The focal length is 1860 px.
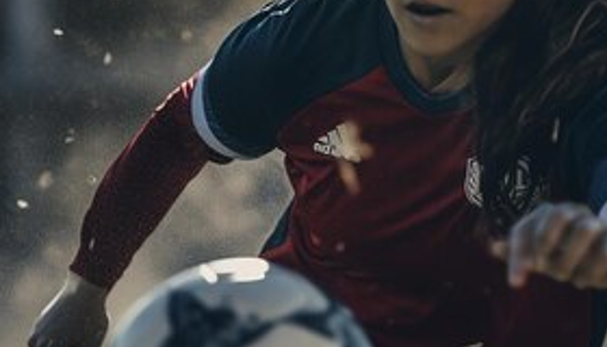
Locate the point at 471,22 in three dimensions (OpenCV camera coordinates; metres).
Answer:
(0.35, -0.31, 3.87)

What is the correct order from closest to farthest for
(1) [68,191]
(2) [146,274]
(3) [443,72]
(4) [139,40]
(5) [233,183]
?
1. (3) [443,72]
2. (5) [233,183]
3. (2) [146,274]
4. (4) [139,40]
5. (1) [68,191]

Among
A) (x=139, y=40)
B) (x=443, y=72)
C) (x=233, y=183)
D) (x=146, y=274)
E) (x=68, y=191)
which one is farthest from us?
(x=68, y=191)

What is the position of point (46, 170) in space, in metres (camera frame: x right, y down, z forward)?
(-3.17, -0.04, 23.24)

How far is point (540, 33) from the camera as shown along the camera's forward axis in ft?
12.8

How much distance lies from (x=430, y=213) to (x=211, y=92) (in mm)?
701

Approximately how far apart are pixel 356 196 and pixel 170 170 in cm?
64

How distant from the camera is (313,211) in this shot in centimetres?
416

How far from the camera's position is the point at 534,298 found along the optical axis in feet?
13.0

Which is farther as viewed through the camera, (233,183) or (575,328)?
(233,183)

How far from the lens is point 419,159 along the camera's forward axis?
13.0 feet

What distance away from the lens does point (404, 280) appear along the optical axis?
4008 millimetres

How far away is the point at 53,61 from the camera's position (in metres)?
20.0

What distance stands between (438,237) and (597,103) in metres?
0.49

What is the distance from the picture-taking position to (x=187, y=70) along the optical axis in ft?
62.5

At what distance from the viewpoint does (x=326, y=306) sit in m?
3.32

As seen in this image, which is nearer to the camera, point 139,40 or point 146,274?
point 146,274

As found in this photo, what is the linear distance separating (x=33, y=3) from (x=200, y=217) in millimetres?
5751

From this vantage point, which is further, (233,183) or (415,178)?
(233,183)

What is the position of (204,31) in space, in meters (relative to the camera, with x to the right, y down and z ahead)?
(-1.14, -1.64, 21.55)

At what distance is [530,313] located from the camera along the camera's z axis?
3.96 metres

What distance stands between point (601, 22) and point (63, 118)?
1781 centimetres

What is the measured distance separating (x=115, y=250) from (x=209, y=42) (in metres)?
15.2
